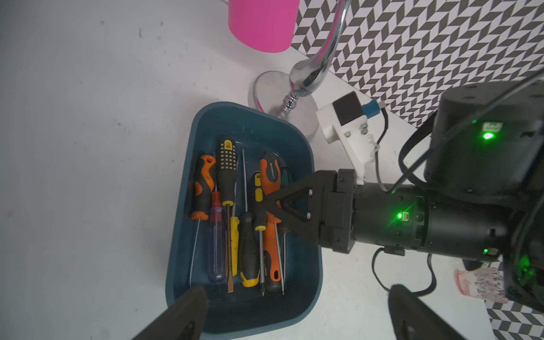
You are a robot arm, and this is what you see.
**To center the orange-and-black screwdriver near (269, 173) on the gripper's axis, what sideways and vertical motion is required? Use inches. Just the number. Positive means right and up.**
(-0.9, -1.1)

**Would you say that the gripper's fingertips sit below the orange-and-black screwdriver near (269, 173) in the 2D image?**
yes

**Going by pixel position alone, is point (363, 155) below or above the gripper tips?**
above

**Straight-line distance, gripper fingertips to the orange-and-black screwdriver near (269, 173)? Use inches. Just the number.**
7.6

